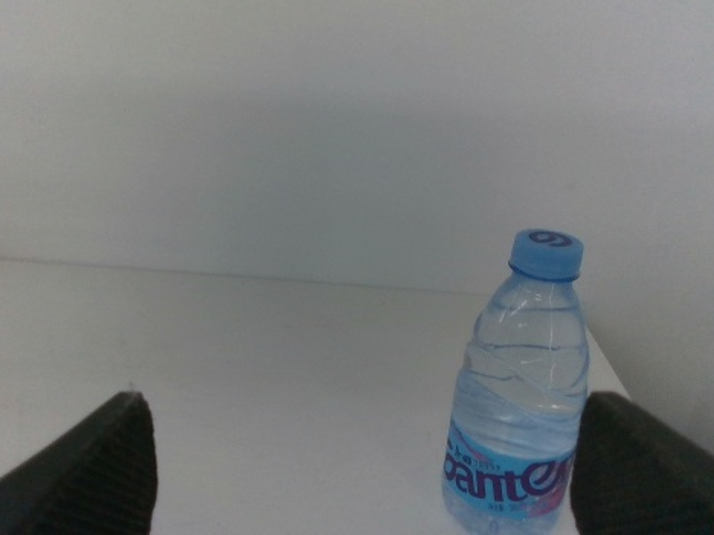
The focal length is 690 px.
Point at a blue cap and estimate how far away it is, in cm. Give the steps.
Pixel: (548, 250)
Edge pixels: (513, 249), (579, 260)
Size in the image = √((579 - 513)² + (260 - 249)²) = 67 px
Actual size ≈ 2.9 cm
Distance from the camera = focal length × actual size / size in the image = 690 × 2.9 / 67 = 29.9 cm
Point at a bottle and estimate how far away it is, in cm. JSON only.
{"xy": [521, 384], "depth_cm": 32.9}
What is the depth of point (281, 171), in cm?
61.8
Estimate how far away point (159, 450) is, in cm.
41.3
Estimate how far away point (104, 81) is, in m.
0.59
